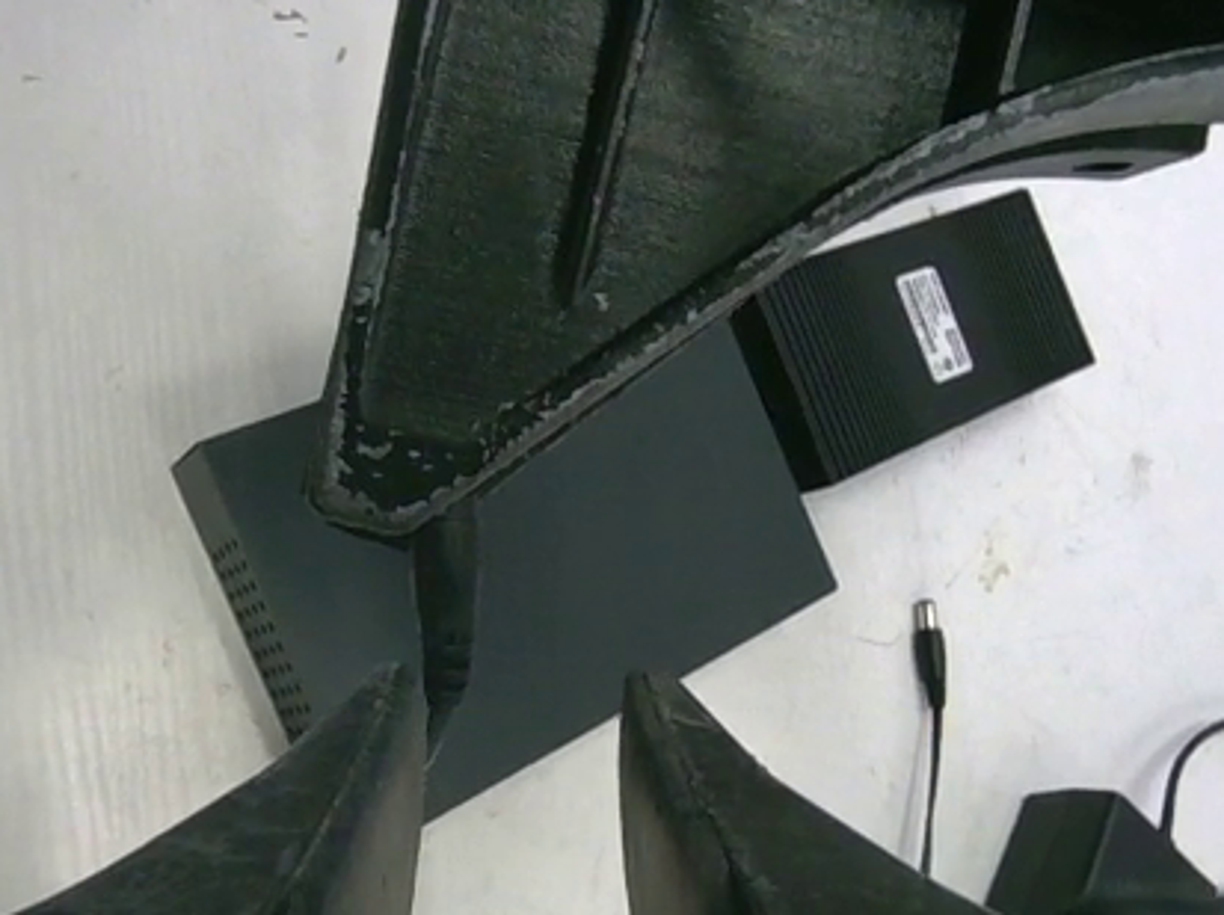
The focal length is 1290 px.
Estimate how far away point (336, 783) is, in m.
0.104
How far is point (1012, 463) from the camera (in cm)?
45.5
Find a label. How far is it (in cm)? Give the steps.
Position in the image: (926, 291)
Opposite edges: (913, 270), (956, 377)
Span in pixels = √((956 - 913)² + (377 - 270)²) = 115 px
Physical span ≈ 3.7 cm
Depth = focal length · physical span / span in pixels = 1290 · 3.7 / 115 = 41.5 cm
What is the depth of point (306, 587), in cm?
28.9
